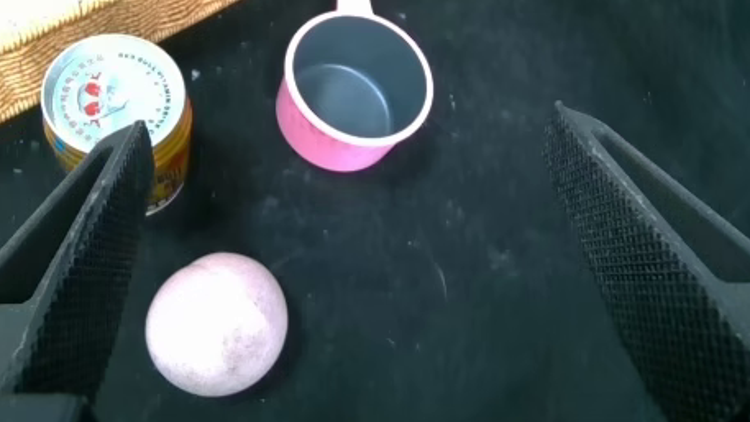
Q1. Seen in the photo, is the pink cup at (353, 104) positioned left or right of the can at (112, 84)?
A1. right

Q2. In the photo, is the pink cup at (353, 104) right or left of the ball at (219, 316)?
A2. right

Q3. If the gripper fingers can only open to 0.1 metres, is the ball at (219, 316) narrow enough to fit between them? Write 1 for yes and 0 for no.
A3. 1

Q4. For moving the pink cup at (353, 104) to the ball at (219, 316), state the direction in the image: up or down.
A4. down

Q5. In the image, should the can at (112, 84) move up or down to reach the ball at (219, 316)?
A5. down

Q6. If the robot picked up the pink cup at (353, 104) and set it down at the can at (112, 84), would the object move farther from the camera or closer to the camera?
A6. closer

